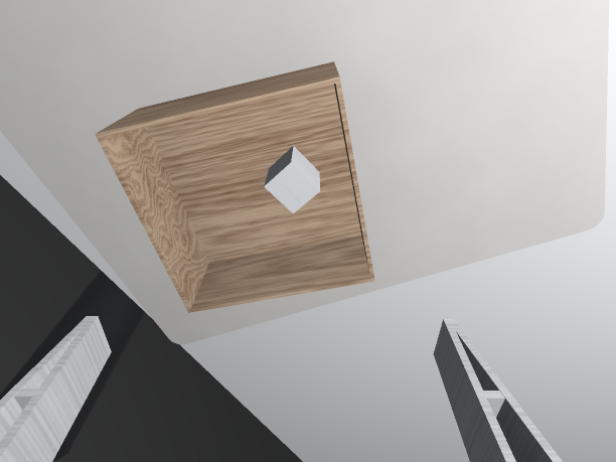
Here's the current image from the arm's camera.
Tell me if the bin at (225, 195) is nearer to the camera than 20 inches. (Y/N)
Y
what depth is pixel (414, 27) at
around 8.2 inches
Checking: how far is the block at (293, 180) from my camera right now?
around 8.7 inches
Which one is closer up, pixel (211, 293) or pixel (609, 399)?
pixel (211, 293)
When you look at this picture and think about how far things are from the camera, which would you say is nearer, pixel (14, 227) or pixel (131, 111)?
pixel (131, 111)
What's the depth to pixel (571, 105)?
around 9.0 inches
